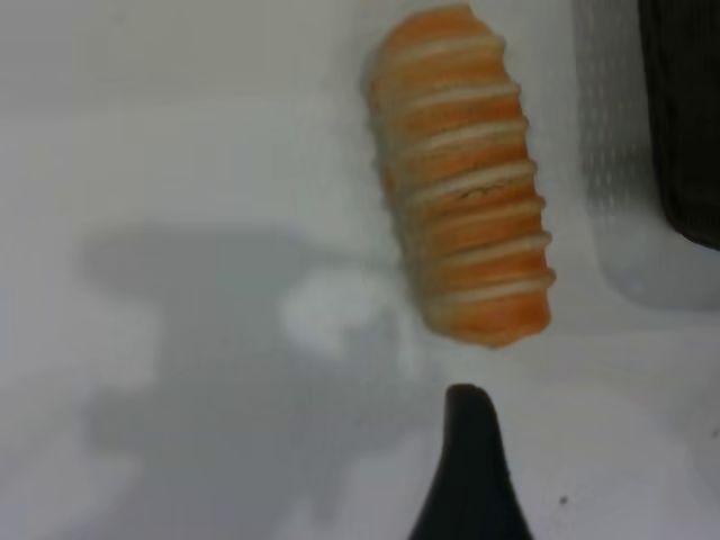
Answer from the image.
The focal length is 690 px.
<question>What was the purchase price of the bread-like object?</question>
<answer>The photo cannot tell.</answer>
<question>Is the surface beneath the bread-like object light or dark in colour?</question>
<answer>Light</answer>
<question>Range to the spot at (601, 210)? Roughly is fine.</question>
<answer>approx. 34 centimetres</answer>
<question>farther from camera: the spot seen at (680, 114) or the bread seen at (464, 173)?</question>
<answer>the spot seen at (680, 114)</answer>
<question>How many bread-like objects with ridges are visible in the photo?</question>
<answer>One</answer>
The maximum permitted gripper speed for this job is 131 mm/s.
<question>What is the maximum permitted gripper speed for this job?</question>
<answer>The maximum permitted gripper speed is 131 mm/s.</answer>
